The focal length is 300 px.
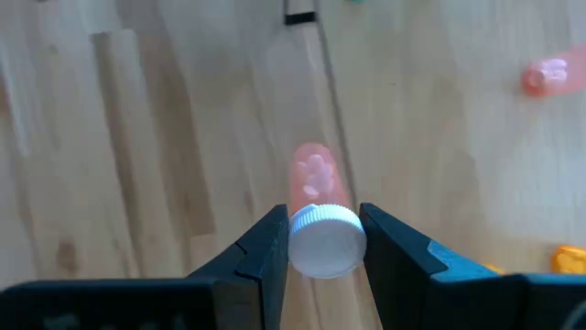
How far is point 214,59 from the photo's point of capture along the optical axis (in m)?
0.318

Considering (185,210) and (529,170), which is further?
(185,210)

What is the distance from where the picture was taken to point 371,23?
0.180 m

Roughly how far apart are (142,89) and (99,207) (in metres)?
0.131

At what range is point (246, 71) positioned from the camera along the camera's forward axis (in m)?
0.321

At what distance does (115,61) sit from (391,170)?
0.986 feet

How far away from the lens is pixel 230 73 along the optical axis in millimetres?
319

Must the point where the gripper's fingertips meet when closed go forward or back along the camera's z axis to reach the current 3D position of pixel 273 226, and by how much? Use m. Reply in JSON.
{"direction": "back", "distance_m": 0.025}

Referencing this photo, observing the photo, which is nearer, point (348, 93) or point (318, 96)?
point (348, 93)

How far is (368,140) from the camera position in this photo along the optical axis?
0.592ft

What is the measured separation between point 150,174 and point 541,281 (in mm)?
331

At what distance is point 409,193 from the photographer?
0.182 m

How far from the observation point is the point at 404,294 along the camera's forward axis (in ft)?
0.231

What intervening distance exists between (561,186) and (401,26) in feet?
0.480

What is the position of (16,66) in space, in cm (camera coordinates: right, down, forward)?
(-28.7, -10.1, 29.9)

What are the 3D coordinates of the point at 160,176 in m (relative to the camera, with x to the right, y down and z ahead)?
(-0.145, 0.011, 0.311)

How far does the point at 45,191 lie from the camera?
300 mm

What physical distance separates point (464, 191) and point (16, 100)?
0.416 metres

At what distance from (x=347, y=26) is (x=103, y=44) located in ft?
0.886

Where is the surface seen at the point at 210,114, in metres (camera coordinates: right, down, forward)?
(-0.094, -0.055, 0.317)

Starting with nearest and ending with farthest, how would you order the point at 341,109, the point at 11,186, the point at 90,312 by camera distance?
the point at 90,312
the point at 341,109
the point at 11,186

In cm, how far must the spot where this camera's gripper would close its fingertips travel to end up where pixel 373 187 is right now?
8.0

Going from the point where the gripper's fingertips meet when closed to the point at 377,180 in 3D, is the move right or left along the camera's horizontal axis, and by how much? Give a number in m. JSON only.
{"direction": "right", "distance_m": 0.038}

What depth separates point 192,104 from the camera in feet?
1.034

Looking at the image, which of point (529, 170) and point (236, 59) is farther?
point (236, 59)

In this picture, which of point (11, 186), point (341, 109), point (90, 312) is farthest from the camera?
point (11, 186)

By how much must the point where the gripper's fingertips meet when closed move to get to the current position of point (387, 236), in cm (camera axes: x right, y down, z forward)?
(1.3, 0.0, -3.0)
